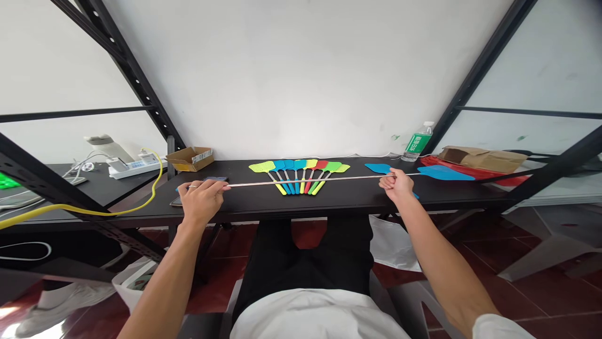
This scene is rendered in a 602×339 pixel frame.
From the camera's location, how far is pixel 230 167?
0.643 meters

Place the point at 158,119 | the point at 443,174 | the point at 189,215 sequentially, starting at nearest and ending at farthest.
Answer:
the point at 189,215, the point at 443,174, the point at 158,119

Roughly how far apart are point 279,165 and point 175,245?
44.0cm

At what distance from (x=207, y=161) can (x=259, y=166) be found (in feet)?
0.806

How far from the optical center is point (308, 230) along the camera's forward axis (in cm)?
96.7

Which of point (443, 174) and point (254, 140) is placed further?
point (254, 140)

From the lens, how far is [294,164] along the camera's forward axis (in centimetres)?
65.5

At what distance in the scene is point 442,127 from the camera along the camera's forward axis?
0.650 meters

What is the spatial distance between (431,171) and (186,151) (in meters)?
0.910

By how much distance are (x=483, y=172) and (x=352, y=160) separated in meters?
0.451

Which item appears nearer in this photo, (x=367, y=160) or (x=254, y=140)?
(x=254, y=140)

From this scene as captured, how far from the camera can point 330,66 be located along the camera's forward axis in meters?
0.534

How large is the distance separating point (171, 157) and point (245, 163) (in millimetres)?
268

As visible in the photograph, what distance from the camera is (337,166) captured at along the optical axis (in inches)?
24.87

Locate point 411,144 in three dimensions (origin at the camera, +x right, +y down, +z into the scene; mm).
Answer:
(475, -150, 663)

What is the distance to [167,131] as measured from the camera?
59.9 cm

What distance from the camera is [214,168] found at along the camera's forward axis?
2.122 feet

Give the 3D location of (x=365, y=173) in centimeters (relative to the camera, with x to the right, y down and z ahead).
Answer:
(24.0, 1.7, 58.1)

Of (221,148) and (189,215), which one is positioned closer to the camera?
(189,215)

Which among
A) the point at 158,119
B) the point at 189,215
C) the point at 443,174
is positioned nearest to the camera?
the point at 189,215

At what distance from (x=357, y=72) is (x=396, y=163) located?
0.519m

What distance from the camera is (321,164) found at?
644 millimetres

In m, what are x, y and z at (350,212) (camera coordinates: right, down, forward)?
(0.147, 0.177, 0.476)
